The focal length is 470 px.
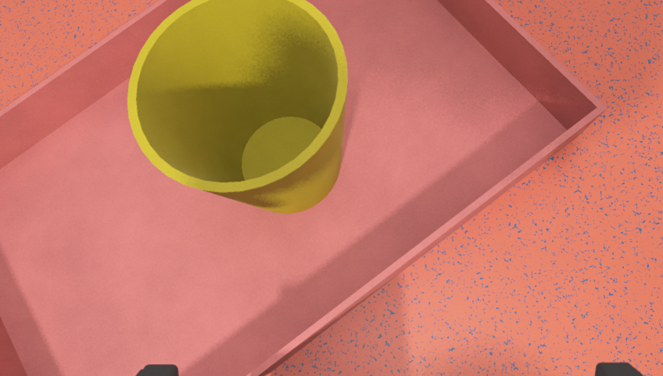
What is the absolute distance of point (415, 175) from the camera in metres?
0.217

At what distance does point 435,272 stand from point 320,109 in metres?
0.087

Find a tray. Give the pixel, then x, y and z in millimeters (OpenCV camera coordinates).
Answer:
(235, 268), at (-44, 37, 216)

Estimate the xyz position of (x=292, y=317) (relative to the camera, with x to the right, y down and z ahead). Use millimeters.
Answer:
(-17, 57, 207)

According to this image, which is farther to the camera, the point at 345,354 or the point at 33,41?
the point at 33,41

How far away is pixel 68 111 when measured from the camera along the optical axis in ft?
0.796

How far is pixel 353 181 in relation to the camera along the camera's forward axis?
22.0 centimetres

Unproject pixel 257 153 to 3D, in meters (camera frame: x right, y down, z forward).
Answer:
(-0.035, -0.016, 0.225)

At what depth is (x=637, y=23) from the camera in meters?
0.226

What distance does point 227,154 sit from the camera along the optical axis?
211 millimetres

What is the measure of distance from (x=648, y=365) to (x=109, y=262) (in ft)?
0.780

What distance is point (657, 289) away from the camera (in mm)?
195

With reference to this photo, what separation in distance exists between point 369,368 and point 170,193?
12.4cm

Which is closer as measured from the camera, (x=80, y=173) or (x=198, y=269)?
(x=198, y=269)

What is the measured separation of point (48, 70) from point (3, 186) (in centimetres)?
6.8

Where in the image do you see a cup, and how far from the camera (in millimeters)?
[244, 101], 208 millimeters

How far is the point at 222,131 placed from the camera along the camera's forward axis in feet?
0.676

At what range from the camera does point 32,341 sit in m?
0.219

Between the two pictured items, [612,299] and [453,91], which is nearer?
[612,299]
